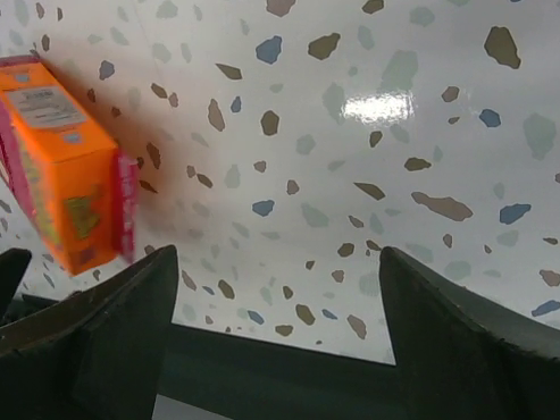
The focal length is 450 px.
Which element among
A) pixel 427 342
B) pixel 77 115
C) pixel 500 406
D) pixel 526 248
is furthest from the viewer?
pixel 77 115

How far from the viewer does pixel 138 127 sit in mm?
320

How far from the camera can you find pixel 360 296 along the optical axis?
0.960ft

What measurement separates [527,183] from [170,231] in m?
0.257

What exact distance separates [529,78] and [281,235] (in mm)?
172

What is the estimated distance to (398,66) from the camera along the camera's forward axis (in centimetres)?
20.9

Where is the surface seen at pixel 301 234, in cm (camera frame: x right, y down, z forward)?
(1.4, 1.6, 29.2)

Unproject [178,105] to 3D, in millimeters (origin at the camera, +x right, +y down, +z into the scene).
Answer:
(-66, -68, 290)

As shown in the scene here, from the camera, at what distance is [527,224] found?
21.5 cm

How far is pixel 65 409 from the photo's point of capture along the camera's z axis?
0.242 feet

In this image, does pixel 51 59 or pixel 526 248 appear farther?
pixel 51 59

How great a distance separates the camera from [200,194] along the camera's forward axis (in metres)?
0.322

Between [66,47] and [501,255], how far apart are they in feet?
1.033

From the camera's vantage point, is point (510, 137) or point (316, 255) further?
point (316, 255)

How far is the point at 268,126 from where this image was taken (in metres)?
0.263

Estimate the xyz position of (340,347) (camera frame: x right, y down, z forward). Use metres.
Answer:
(0.044, 0.101, 0.327)

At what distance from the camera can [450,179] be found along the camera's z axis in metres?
0.224

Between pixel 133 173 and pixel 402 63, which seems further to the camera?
pixel 133 173

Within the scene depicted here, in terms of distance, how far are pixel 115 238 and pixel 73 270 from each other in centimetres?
3.4

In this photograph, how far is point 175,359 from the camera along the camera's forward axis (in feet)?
1.487

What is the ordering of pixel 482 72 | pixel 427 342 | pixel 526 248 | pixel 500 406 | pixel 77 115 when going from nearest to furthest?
pixel 500 406 → pixel 427 342 → pixel 482 72 → pixel 526 248 → pixel 77 115

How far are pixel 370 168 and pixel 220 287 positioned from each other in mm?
177
